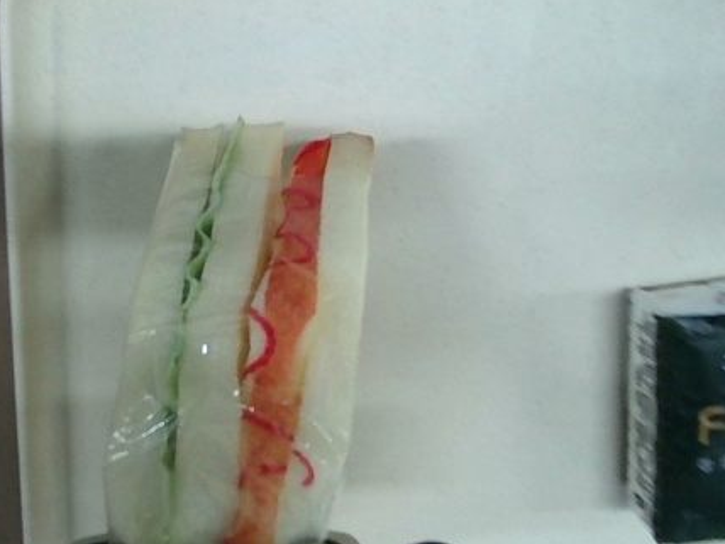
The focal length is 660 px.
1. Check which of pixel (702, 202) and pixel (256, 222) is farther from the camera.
The more distant is pixel (702, 202).
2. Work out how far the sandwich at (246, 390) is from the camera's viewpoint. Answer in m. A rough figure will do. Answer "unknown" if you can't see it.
About 0.12 m.
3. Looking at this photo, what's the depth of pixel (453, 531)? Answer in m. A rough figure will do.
About 0.23 m.
